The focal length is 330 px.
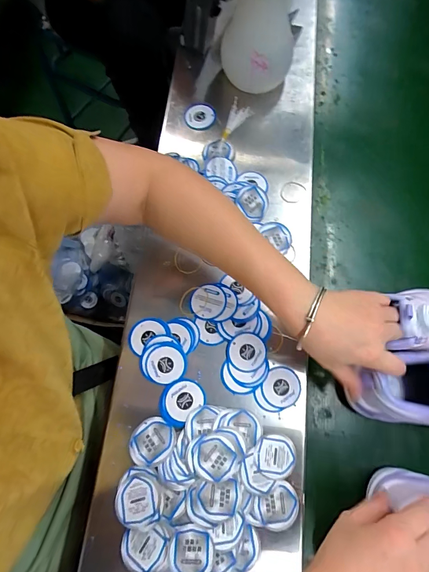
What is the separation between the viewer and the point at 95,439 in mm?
532

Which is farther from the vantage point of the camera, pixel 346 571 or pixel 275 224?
pixel 275 224

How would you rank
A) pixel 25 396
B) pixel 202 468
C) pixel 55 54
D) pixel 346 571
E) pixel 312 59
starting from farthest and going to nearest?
pixel 55 54
pixel 312 59
pixel 202 468
pixel 25 396
pixel 346 571

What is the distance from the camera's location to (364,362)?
31.4 centimetres

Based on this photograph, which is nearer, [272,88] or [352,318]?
[352,318]

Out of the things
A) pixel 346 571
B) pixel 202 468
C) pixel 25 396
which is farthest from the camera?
pixel 202 468

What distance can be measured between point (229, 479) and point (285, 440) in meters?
0.075

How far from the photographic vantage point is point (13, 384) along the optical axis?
0.991ft

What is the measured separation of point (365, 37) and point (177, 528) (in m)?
0.768

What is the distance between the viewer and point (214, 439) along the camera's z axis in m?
0.388

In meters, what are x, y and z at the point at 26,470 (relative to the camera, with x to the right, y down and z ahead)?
(-0.162, 0.160, 0.308)

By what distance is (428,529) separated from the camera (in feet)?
0.918

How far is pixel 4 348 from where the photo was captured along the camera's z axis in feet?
0.886

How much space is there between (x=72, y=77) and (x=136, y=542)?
124.4 cm

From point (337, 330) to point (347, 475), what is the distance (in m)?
0.218

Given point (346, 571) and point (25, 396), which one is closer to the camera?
point (346, 571)

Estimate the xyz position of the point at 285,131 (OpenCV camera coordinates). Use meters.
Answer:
(0.114, -0.246, 0.519)

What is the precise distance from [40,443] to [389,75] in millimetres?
723

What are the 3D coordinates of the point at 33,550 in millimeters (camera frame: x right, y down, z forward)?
(-250, 368, 499)

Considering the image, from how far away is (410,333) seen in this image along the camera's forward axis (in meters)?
0.348

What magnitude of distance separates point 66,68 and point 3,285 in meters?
1.126

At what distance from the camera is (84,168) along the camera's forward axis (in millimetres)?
279

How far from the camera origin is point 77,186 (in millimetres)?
275
